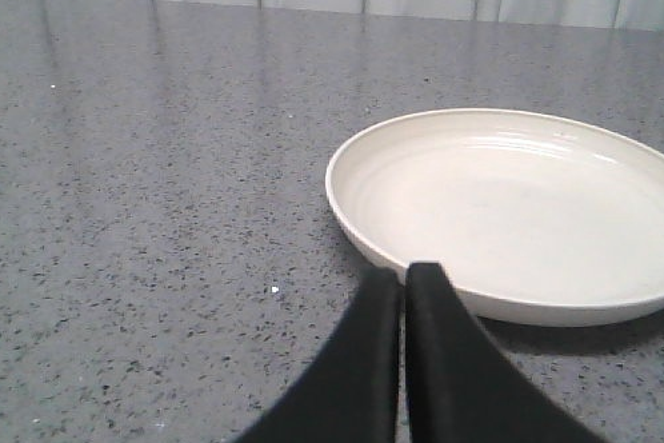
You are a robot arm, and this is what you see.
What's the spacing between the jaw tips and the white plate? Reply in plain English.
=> 9.4 inches away.
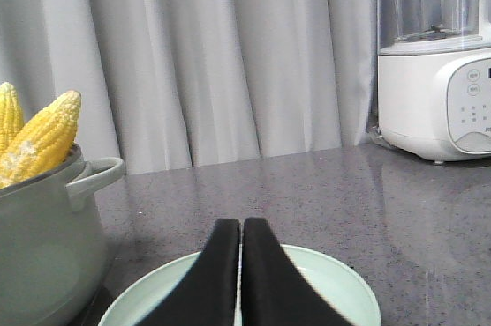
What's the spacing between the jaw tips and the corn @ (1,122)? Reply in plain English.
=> 15.6 inches away.
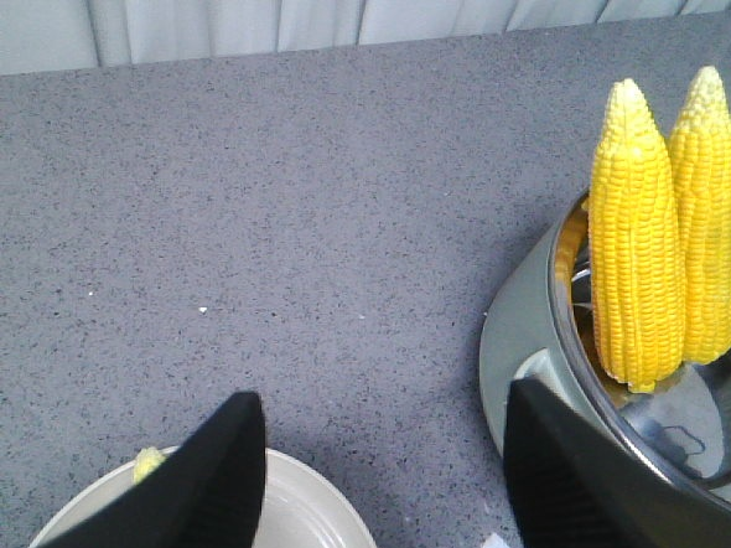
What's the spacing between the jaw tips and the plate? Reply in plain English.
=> 10.4 inches away.
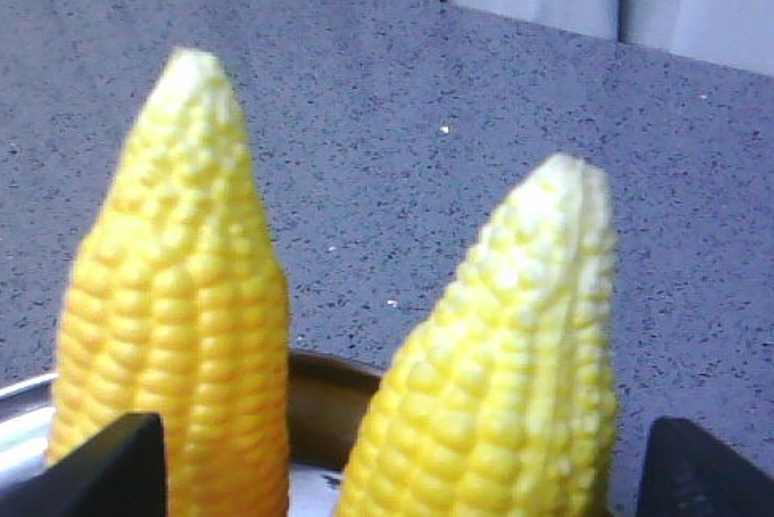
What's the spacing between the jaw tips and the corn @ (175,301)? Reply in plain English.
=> 1.9 inches away.
